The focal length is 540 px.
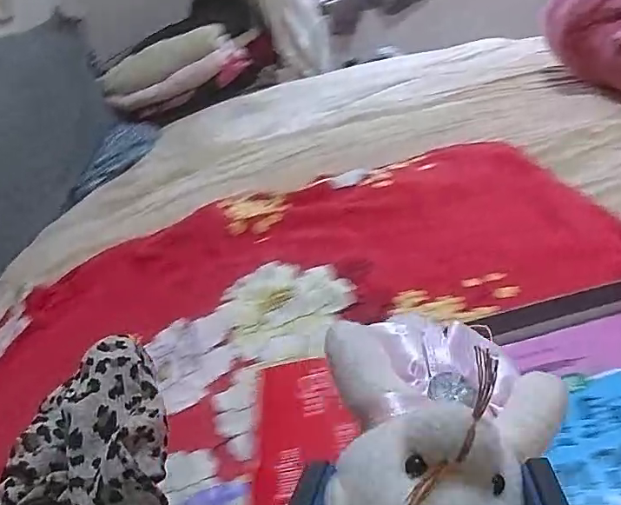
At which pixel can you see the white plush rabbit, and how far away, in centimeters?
(436, 467), 9.5 centimeters

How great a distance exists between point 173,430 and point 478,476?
0.387 m

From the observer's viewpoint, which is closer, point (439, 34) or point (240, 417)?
point (240, 417)

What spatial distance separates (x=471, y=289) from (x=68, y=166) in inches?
55.76

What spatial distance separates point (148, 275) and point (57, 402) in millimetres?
579

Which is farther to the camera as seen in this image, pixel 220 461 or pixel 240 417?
pixel 240 417

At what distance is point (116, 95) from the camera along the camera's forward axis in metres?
1.953

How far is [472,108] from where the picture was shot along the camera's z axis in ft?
3.340

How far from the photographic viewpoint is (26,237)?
1237 millimetres

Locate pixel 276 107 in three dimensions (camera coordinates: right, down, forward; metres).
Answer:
(-0.112, -0.429, 1.547)

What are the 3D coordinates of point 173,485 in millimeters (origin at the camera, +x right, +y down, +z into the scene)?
(-113, 172, 375)

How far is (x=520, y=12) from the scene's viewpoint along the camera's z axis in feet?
8.892

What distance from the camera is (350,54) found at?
2.864 metres

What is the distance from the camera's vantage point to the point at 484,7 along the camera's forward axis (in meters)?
2.716

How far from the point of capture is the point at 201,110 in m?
1.909

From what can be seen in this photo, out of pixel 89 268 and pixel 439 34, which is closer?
pixel 89 268

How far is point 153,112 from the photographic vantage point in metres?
1.993

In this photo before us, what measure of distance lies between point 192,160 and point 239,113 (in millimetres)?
412
